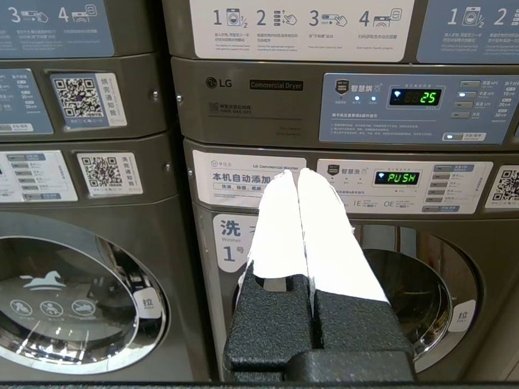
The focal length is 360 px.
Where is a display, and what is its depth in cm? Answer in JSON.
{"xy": [404, 96], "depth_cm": 50.7}
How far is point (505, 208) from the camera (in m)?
0.623
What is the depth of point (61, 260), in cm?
75.8
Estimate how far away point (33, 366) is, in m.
0.935
